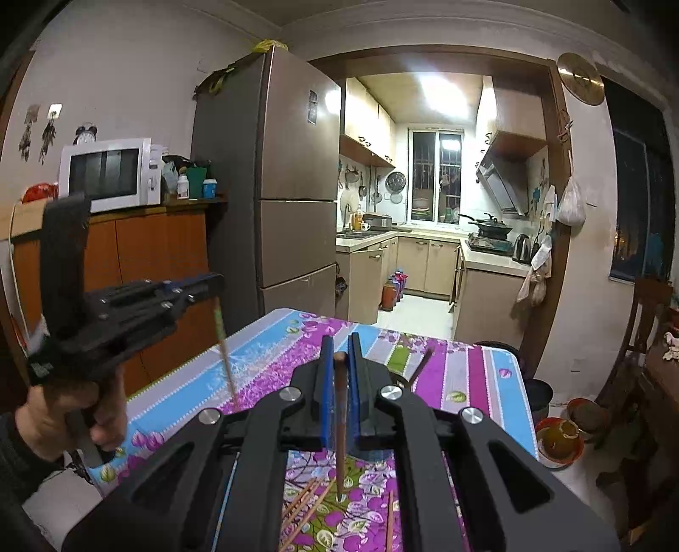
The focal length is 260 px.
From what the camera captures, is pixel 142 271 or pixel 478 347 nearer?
pixel 478 347

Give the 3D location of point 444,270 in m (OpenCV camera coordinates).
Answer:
(1.241, -0.128, 2.950)

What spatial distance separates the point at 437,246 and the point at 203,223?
8.601 feet

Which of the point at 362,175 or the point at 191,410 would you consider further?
the point at 362,175

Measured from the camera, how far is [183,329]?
0.932 metres

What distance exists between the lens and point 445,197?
3282mm

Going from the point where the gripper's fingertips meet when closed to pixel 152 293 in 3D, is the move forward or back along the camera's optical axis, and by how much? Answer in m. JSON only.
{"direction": "forward", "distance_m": 0.041}

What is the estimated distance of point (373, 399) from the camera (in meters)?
0.078

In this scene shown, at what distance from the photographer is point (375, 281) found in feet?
7.097

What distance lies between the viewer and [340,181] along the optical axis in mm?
2725

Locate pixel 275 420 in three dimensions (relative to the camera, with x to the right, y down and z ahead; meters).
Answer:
(-0.019, 0.040, 0.065)

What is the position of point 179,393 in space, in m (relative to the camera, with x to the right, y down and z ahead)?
(-0.338, 0.236, 0.432)

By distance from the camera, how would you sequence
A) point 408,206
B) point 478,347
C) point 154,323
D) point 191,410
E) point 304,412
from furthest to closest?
point 408,206 > point 478,347 > point 191,410 > point 154,323 > point 304,412

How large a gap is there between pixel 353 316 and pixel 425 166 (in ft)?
8.112

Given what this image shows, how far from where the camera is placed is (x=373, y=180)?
3433 millimetres

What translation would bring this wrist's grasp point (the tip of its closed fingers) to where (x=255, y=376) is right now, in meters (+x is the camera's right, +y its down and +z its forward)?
(-0.188, 0.174, 0.394)

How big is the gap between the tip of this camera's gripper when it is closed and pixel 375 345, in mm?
567

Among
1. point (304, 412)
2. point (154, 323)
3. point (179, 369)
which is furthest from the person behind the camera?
point (179, 369)

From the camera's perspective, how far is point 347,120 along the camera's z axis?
1.806 meters

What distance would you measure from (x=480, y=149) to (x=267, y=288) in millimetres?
2403

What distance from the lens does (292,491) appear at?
27.0 centimetres

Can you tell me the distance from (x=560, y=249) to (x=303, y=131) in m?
1.438

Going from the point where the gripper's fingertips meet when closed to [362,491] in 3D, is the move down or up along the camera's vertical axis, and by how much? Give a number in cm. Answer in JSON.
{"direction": "down", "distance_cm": 25.7}

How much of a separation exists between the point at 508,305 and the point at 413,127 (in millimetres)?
2829

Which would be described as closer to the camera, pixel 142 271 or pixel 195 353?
pixel 142 271

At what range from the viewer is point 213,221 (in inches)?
42.75

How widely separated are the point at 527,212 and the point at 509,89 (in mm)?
1022
